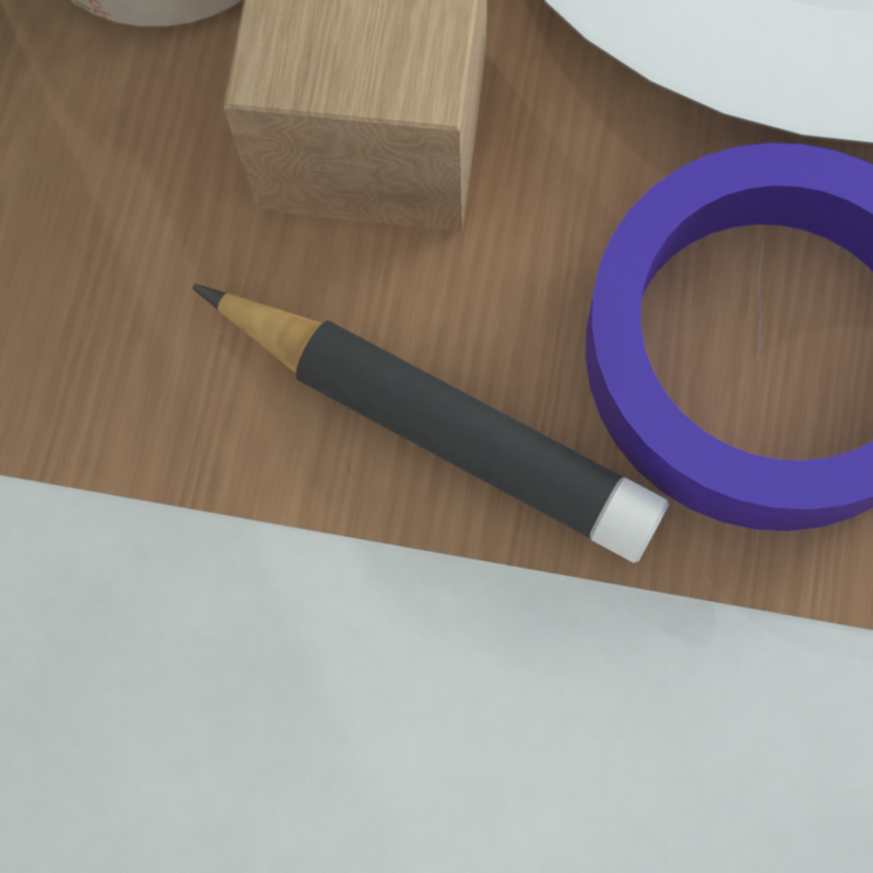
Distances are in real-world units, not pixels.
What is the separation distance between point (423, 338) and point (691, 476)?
86 millimetres

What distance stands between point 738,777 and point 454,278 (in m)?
0.153

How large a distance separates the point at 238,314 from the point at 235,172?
51mm

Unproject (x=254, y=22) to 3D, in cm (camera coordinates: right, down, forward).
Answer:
(-4.6, -10.4, 34.8)

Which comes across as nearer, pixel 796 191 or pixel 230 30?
pixel 796 191

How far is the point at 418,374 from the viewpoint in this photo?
365 millimetres

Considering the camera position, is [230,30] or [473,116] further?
[230,30]

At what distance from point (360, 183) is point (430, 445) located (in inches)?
2.88

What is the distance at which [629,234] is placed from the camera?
1.202 feet

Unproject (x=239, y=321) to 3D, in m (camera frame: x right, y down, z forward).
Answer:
(-0.053, -0.031, 0.376)

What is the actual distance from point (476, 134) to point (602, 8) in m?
0.050

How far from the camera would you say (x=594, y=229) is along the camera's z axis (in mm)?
393

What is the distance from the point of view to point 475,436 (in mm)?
358

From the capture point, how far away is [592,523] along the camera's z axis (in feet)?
1.159

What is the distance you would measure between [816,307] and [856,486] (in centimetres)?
6.2

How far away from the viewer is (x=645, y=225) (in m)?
0.367

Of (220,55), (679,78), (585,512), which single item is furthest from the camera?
(220,55)

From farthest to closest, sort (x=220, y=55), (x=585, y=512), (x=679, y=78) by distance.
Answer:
1. (x=220, y=55)
2. (x=679, y=78)
3. (x=585, y=512)

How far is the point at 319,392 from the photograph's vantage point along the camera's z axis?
0.373 metres

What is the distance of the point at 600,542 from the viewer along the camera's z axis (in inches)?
14.06

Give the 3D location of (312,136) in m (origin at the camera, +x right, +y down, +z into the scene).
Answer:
(-0.031, -0.076, 0.351)

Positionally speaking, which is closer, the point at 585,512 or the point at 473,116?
the point at 585,512

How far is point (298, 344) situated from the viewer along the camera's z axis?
36.8 centimetres
